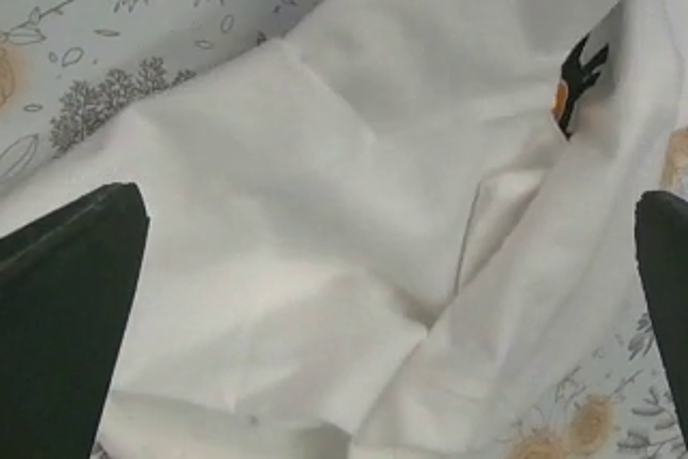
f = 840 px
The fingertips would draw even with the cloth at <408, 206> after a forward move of 9.9 centimeters.
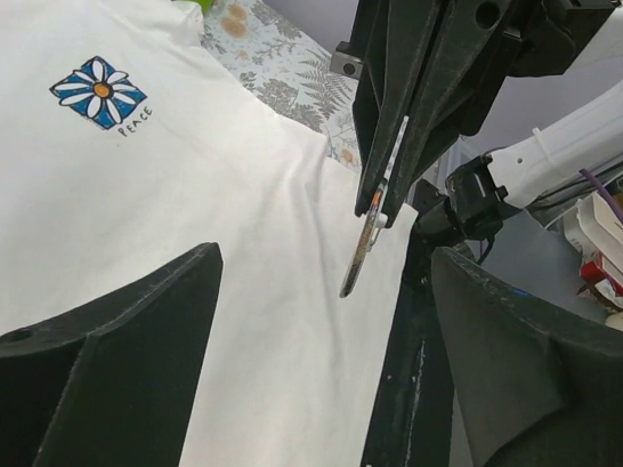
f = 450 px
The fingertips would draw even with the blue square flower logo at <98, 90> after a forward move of 30.1 centimeters.
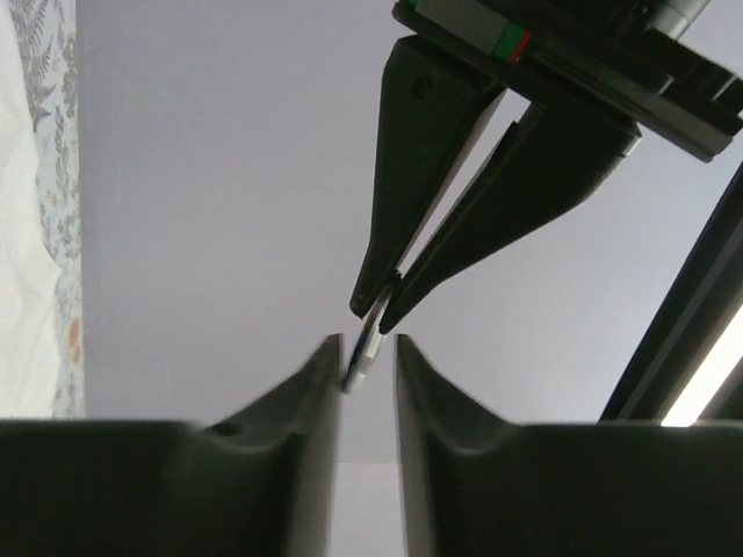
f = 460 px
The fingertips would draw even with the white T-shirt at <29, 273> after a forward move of 17.0 centimeters.
